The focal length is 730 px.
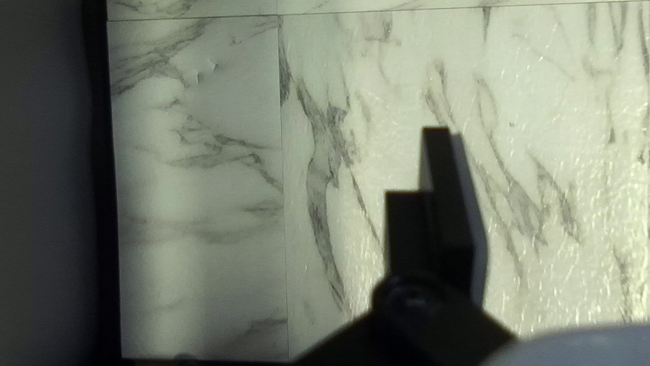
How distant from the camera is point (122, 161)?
67.6 centimetres

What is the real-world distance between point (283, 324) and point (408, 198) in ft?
1.81

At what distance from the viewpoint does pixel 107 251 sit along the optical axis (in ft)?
2.26

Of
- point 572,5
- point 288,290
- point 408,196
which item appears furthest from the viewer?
point 288,290

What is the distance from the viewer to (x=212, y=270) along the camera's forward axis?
2.205 ft

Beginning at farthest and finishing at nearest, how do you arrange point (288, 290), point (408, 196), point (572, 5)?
point (288, 290), point (572, 5), point (408, 196)

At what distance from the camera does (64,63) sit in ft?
2.10

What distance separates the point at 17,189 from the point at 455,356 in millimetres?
558

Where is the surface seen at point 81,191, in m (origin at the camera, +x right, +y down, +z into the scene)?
(-0.217, 0.007, 0.670)

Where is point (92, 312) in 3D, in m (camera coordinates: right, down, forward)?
(-0.212, 0.118, 0.687)

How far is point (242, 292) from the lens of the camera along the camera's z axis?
2.196 feet

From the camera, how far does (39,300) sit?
62.1 centimetres

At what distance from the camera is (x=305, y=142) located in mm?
643

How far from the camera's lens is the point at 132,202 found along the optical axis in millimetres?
679

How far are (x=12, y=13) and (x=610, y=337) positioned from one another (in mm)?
586

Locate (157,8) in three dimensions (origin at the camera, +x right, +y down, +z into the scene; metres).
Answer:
(-0.148, -0.154, 0.654)

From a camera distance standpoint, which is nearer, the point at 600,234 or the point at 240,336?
the point at 600,234

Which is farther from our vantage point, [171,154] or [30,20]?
[171,154]

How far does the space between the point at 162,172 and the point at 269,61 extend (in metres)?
0.14

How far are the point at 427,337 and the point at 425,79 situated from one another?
539 mm

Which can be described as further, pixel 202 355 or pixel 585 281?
pixel 202 355

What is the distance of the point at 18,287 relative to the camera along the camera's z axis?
0.59 meters

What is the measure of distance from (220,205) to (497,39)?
0.28 m
